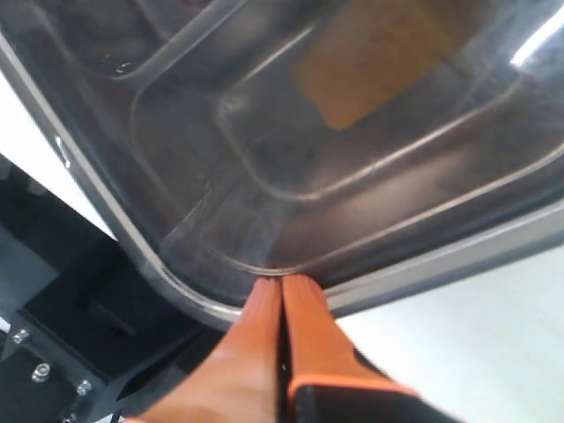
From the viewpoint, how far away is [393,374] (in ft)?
0.709

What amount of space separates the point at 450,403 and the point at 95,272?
270 mm

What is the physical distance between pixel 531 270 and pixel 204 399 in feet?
0.513

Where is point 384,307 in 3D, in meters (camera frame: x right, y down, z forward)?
(0.049, 0.054, 0.204)

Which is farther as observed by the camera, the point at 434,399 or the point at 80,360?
the point at 80,360

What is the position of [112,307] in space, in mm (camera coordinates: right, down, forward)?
(-129, 88, 336)

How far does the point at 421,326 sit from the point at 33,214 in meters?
0.388

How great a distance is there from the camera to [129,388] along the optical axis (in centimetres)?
34.2

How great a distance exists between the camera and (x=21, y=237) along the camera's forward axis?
434 millimetres

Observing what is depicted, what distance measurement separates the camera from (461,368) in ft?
0.663

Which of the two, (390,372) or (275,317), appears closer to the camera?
(275,317)

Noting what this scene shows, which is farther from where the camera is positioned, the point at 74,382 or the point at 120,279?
the point at 120,279

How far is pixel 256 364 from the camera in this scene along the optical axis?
2.97 inches

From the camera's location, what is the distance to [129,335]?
32.5cm

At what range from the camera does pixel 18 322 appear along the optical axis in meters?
0.300

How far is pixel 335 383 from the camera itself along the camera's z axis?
0.225ft

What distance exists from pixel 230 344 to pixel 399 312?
139 mm

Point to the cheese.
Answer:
(379, 71)
